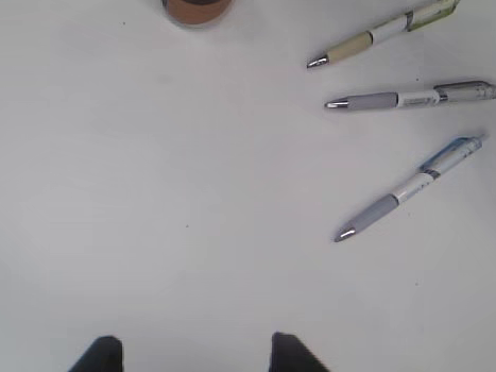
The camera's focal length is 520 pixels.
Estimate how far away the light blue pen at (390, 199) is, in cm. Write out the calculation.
True size ≈ 14.0 cm
Opposite edges: (335, 239), (478, 136)
Size in the image = sqrt((478 - 335)^2 + (239 - 136)^2) = 176 px
Distance from the camera = focal length * true size / size in the image = 520 * 14.0 / 176 = 41.4 cm
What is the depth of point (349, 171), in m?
0.40
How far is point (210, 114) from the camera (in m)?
0.40
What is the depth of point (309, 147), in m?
0.40
